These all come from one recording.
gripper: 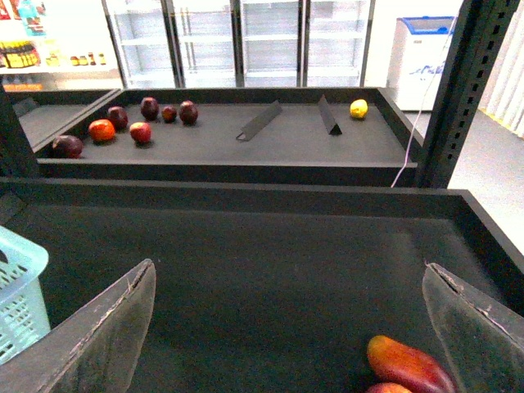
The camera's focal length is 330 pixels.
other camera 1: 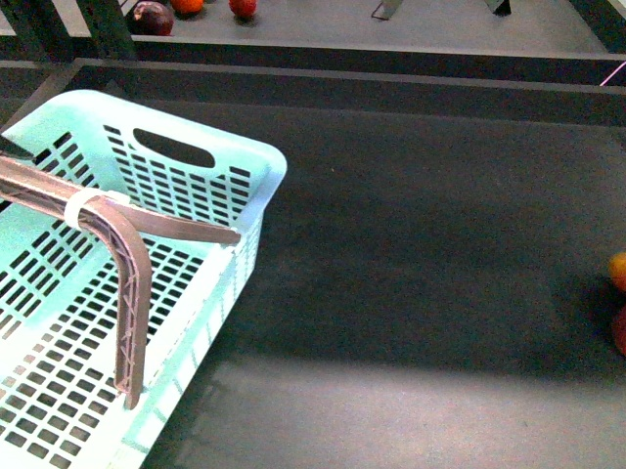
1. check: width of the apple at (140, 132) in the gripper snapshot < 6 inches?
yes
